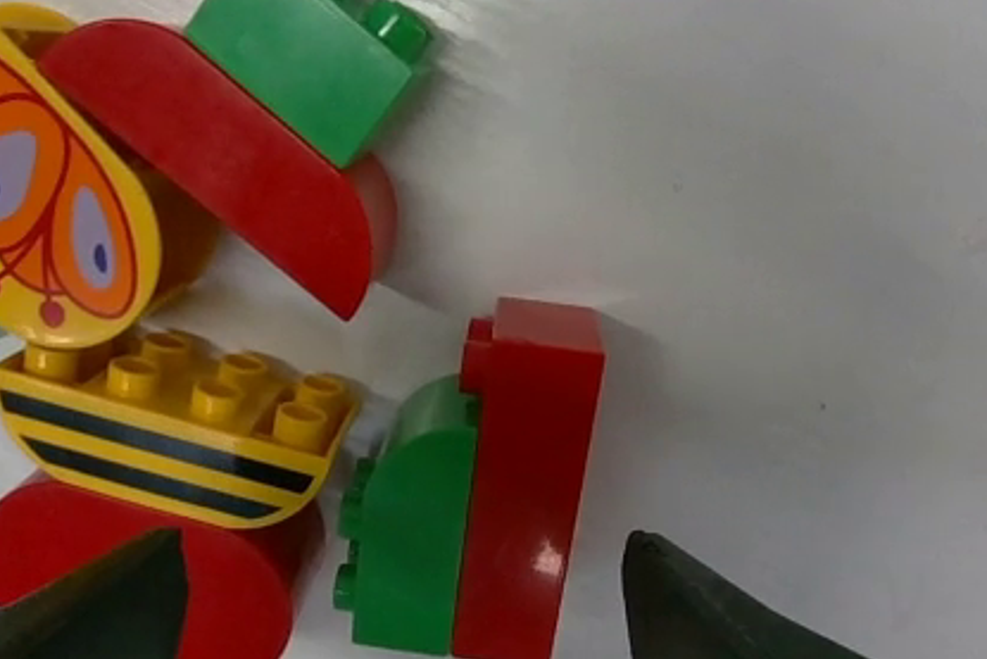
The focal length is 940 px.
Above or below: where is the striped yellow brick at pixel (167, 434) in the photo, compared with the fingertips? above
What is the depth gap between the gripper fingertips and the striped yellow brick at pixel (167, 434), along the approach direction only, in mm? around 25 mm
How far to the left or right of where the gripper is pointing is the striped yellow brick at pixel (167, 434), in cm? 4.2 cm left
